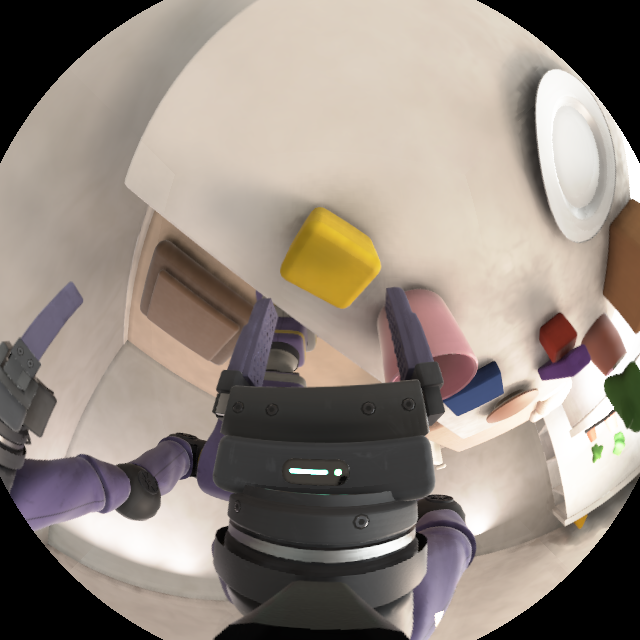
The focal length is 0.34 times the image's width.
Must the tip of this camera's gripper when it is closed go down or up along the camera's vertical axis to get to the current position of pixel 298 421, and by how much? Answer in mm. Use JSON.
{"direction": "down", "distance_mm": 43}

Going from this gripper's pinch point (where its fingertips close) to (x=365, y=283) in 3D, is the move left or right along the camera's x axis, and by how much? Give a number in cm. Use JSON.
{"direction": "right", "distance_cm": 2.6}

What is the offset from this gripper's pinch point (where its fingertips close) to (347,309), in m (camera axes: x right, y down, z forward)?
(0.025, -0.001, 0.105)

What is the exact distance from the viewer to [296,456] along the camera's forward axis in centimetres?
5.3

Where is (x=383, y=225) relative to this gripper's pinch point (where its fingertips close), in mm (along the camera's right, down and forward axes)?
(50, -72, 41)

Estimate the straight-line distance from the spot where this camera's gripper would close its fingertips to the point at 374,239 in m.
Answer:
0.091

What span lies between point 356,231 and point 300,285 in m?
0.063

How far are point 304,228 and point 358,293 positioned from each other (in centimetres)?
5.9

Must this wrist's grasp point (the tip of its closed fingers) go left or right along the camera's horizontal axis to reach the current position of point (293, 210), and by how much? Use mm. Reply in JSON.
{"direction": "left", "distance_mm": 28}

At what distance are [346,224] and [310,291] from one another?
0.062 meters

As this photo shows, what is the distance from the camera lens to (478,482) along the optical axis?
8.387 ft

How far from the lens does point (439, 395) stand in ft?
0.229

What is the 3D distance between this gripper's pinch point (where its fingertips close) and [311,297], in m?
0.100

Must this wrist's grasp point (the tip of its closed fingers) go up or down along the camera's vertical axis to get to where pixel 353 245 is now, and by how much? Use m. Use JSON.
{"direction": "up", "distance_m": 0.037}

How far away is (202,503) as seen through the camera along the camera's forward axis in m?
1.544

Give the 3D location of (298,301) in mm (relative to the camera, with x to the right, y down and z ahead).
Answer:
(-23, -20, 232)

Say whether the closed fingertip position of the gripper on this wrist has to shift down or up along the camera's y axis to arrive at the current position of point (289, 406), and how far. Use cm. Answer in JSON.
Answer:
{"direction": "down", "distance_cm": 3.9}

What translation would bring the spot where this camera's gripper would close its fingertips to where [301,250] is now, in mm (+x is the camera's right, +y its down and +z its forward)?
(-17, -33, 1)

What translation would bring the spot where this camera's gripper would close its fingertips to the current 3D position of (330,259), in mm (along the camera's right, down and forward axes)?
(1, -28, 4)

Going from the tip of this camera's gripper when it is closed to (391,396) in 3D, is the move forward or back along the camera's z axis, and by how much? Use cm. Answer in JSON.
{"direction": "back", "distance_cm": 6.6}
